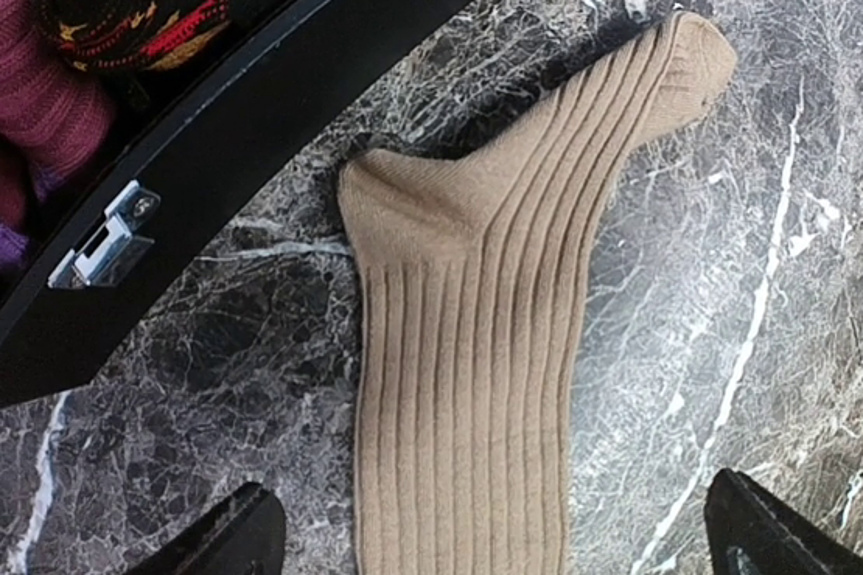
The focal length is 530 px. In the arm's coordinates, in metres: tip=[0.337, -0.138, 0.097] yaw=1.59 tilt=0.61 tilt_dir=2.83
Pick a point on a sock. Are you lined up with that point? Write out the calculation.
Sock: at (475, 244)
Spot straight below the gripper: (443, 432)
Offset right in the picture ≈ 0.010 m
Offset up in the picture ≈ 0.063 m
Picture right, in the arm's axes = (cos(yaw), sin(yaw)) = (cos(1.59), sin(1.59)) = (-0.019, 1.000)
Picture up, in the arm's axes = (-sin(yaw), cos(yaw)) = (-1.000, -0.019)
Move = offset right · picture right + offset up · picture up = 0.010 · (-0.019, 1.000) + 0.063 · (-1.000, -0.019) = (-0.063, 0.009) m
Target = tip + move = (0.337, -0.138) + (-0.063, 0.009) = (0.274, -0.129) m
Distance to move = √((-0.063)² + 0.009²) = 0.064 m
Lined up (within 0.02 m)? 0.064 ≥ 0.02, so no
